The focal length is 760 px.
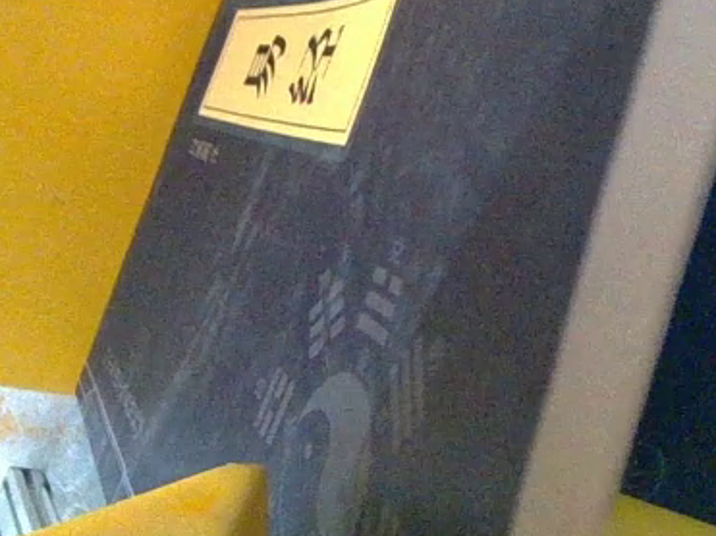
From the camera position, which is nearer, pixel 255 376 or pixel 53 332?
pixel 255 376

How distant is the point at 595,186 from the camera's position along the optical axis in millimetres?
62

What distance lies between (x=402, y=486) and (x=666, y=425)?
1.34 inches

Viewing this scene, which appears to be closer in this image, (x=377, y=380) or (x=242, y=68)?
(x=377, y=380)

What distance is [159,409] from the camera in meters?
0.16

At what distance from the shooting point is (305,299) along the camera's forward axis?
0.371ft

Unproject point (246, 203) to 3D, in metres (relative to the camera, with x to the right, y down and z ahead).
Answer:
(-0.022, -0.013, 0.148)

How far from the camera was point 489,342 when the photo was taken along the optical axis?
0.07 meters

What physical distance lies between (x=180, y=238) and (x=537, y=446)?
0.13 m

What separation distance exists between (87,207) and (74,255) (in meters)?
0.01

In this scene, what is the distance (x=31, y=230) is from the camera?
0.661 ft

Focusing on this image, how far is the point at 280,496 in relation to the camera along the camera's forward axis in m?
0.10

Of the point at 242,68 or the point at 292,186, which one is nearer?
the point at 292,186

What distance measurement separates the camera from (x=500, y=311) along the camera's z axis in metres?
0.07

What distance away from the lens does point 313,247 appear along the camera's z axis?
116 millimetres

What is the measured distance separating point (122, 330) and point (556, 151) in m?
0.15

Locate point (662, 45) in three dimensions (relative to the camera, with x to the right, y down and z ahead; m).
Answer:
(0.025, -0.018, 0.059)

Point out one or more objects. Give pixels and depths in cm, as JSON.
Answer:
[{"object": "top book", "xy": [408, 203], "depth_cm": 9.3}]
